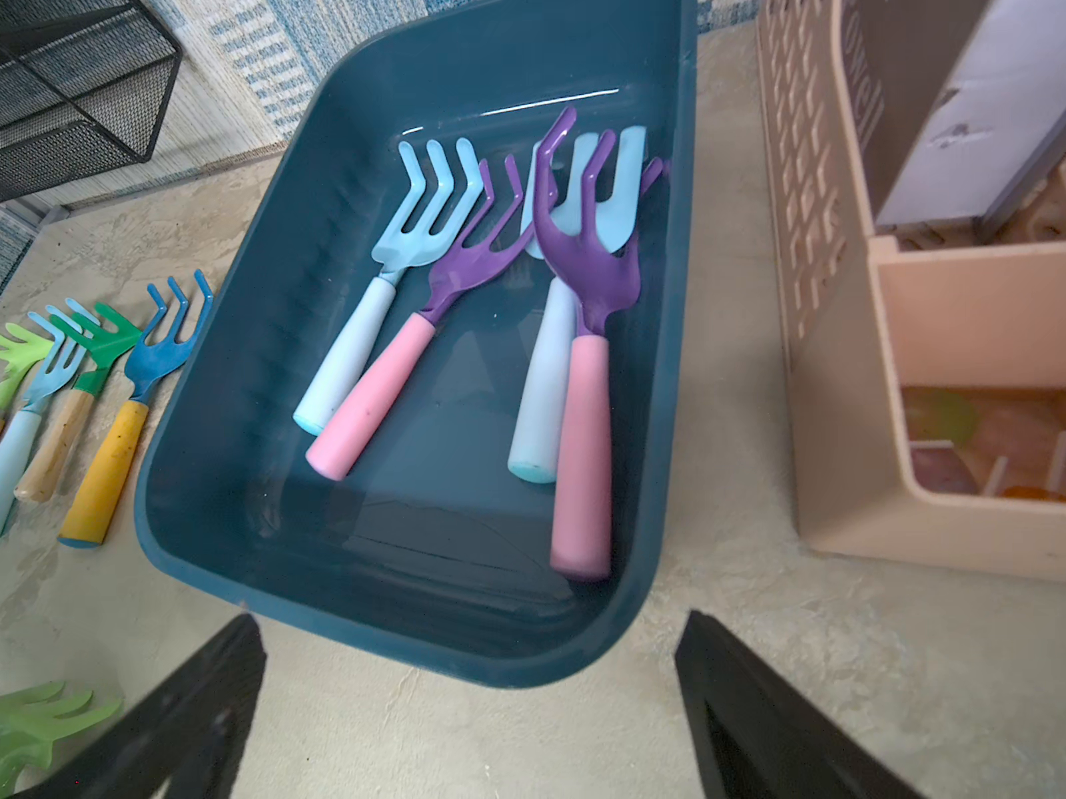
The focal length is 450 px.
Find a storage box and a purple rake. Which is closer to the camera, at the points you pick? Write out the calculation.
Storage box: pixel (200, 442), depth ≈ 24.8 cm
Purple rake: pixel (584, 442), depth ≈ 20.3 cm
Comparison: 20.3 < 24.8
Answer: purple rake
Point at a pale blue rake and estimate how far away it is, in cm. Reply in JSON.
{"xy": [539, 388], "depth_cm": 22.6}
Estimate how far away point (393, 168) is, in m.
0.36
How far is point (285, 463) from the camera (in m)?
0.28
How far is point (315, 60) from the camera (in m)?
0.41
